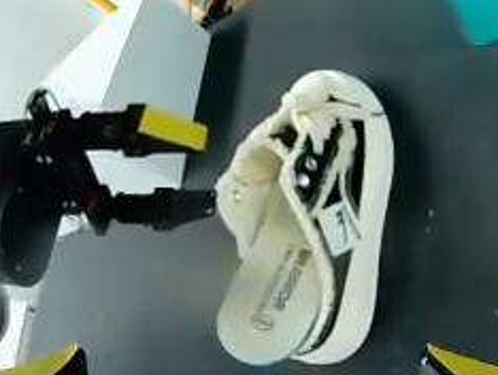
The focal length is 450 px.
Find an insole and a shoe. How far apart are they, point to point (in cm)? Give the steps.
Insole: pixel (269, 310), depth ≈ 30.7 cm
Shoe: pixel (303, 194), depth ≈ 30.6 cm
Offset in the image plane ≈ 8.3 cm
Depth offset = 30.7 - 30.6 = 0.1 cm
Total distance = √(offset in the image plane² + depth offset²) = √(8.3² + 0.1²) = 8.3 cm
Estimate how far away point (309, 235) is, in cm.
29.3
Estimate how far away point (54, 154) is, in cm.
26.5
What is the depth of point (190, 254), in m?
0.503
